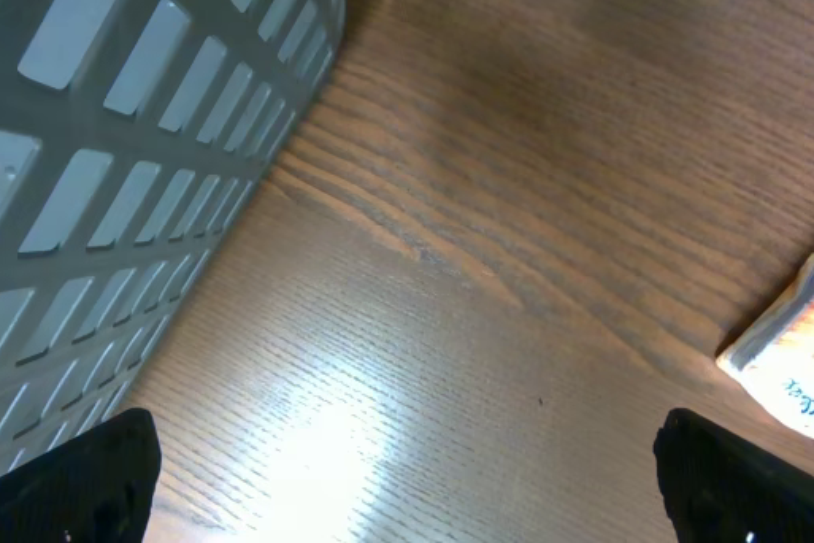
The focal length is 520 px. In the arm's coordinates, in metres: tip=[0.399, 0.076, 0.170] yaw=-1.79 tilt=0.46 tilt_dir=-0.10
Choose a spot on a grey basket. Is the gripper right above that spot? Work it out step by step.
Grey basket: at (103, 91)
Spot straight below the gripper: (419, 321)
Offset right in the picture ≈ -0.060 m
Offset up in the picture ≈ 0.068 m
Picture right, in the arm's axes = (cos(yaw), sin(yaw)) = (cos(-1.79), sin(-1.79)) = (-0.217, -0.976)
Picture up, in the arm's axes = (-sin(yaw), cos(yaw)) = (0.976, -0.217)
Move = offset right × picture right + offset up × picture up = -0.060 × (-0.217, -0.976) + 0.068 × (0.976, -0.217) = (0.079, 0.044) m
New position = tip + move = (0.399, 0.076) + (0.079, 0.044) = (0.478, 0.120) m
Distance to move = √(0.079² + 0.044²) = 0.090 m
Lined up (within 0.02 m)? 0.090 ≥ 0.02, so no
